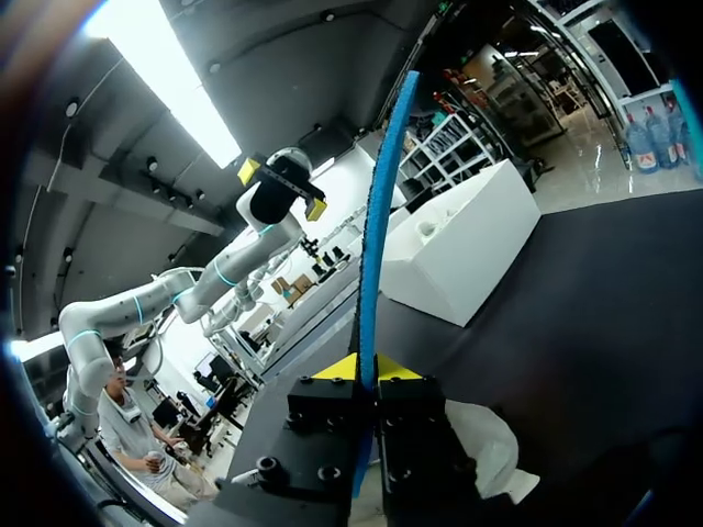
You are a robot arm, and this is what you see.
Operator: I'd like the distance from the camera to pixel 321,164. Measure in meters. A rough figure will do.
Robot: 4.5
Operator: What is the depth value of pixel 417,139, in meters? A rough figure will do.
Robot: 3.5
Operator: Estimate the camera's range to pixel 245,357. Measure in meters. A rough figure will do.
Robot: 1.8
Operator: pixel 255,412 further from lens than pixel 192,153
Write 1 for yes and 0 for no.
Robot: 0
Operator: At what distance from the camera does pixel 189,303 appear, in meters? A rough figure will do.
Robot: 0.5
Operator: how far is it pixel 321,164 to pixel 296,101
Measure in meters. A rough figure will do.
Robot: 1.6
